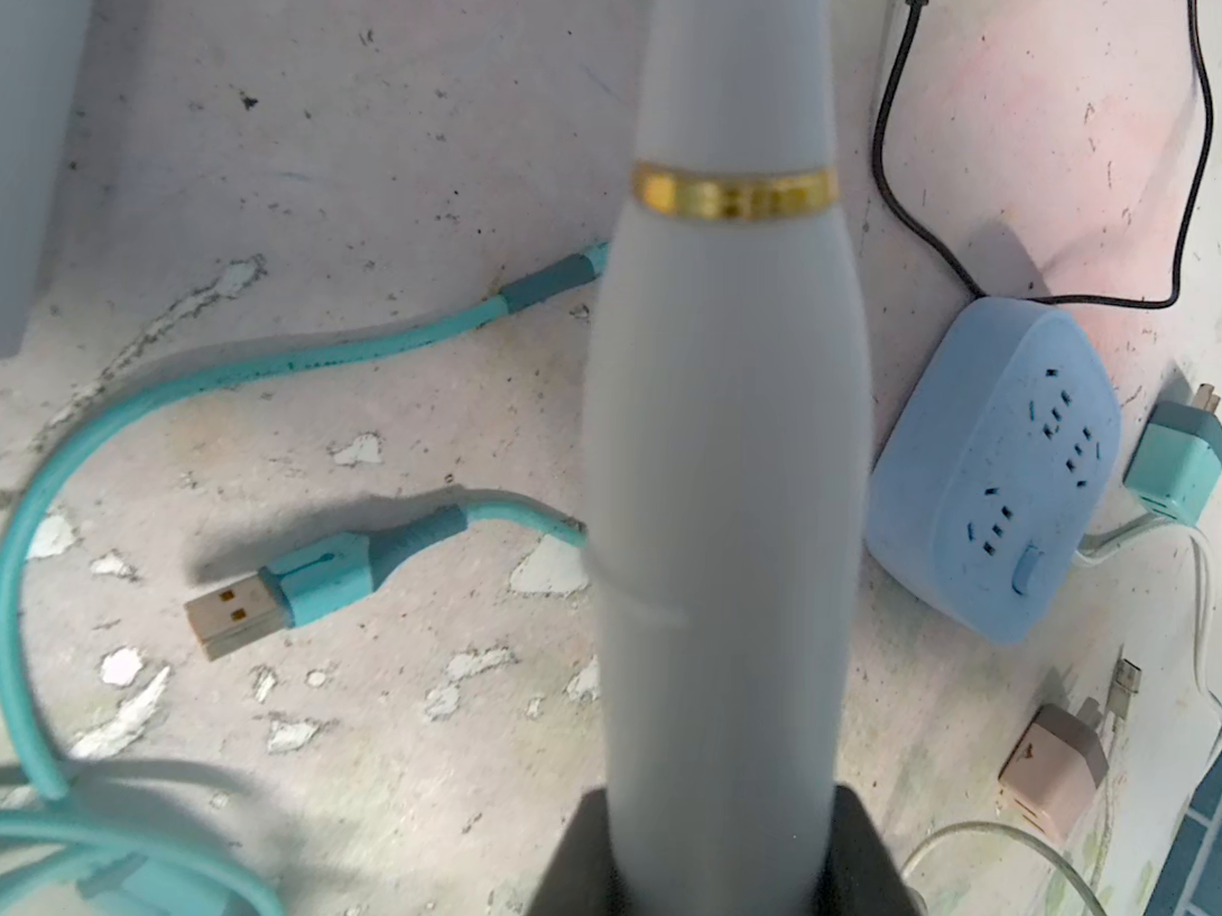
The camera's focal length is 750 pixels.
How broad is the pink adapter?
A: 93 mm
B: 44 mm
B
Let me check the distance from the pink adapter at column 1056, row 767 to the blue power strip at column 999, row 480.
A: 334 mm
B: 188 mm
B
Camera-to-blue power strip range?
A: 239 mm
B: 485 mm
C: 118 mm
A
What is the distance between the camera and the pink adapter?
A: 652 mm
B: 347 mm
B
